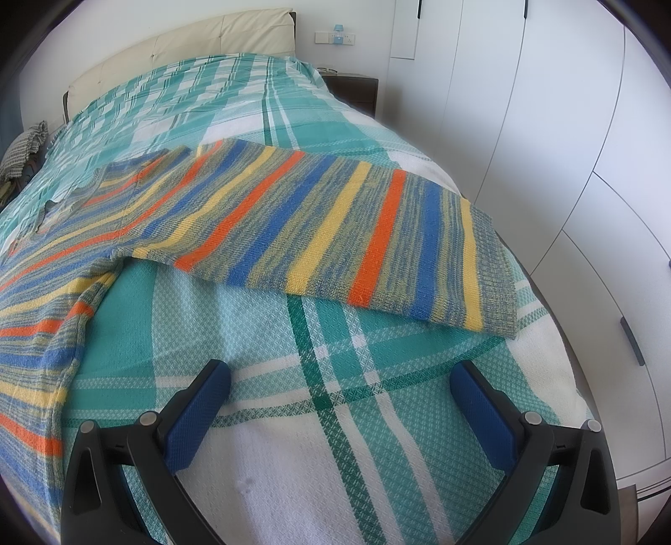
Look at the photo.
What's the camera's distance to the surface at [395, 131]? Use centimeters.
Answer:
140.8 cm
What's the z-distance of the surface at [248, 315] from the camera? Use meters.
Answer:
0.106 m
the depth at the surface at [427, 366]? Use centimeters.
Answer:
9.7 cm
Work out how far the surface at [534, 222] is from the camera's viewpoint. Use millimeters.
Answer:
637 mm
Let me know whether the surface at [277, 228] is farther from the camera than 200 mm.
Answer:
nope
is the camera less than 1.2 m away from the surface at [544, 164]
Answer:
yep
